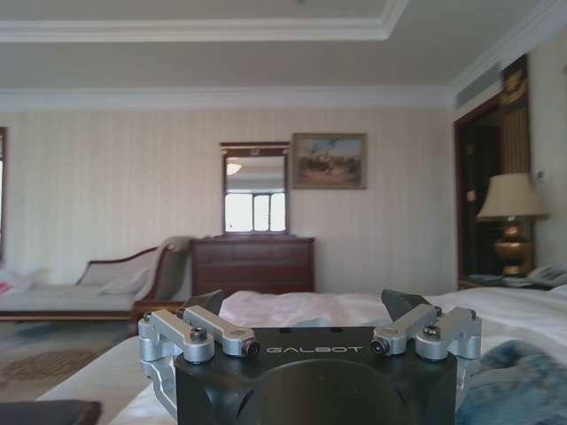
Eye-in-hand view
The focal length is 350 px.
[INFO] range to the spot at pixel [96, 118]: 3.739 meters.
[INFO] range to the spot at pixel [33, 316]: 2.939 meters.
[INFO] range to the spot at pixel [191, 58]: 3.087 meters.
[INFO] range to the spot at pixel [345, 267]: 3.716 meters.
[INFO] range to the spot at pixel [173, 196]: 3.724 meters.
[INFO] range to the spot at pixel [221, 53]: 3.011 meters.
